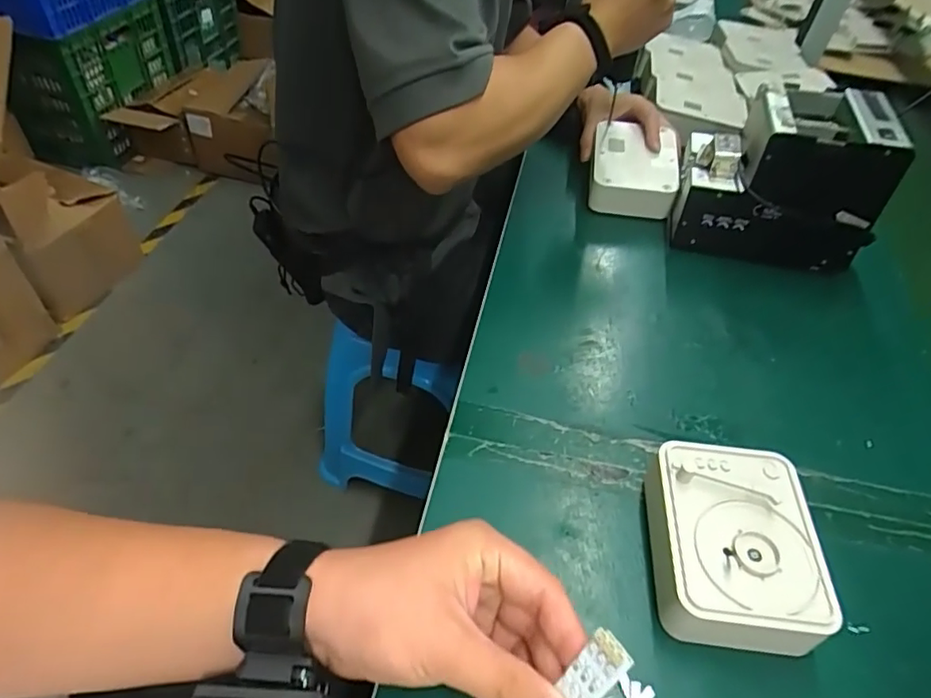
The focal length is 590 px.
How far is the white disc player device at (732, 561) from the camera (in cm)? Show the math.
Endpoints: (743, 448), (743, 650)
True span: about 13.6 cm
Span in the image = 650 - 448 = 202 px
Distance from the camera = focal length * true span / span in the image = 590 * 13.6 / 202 = 39.7 cm
